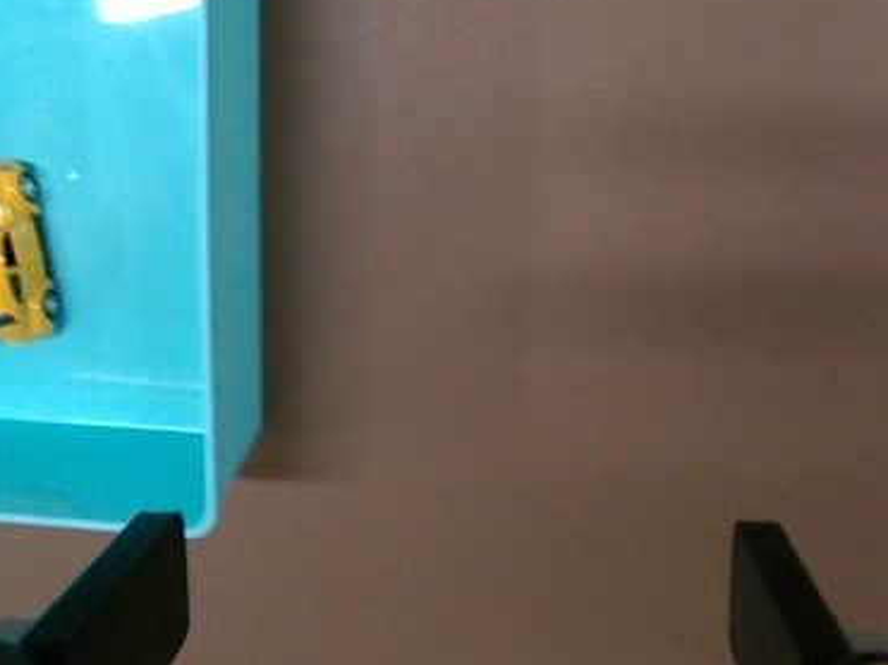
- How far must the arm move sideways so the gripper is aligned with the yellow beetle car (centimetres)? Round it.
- 28 centimetres to the left.
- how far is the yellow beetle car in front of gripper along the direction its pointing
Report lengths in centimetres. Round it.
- 35 centimetres.
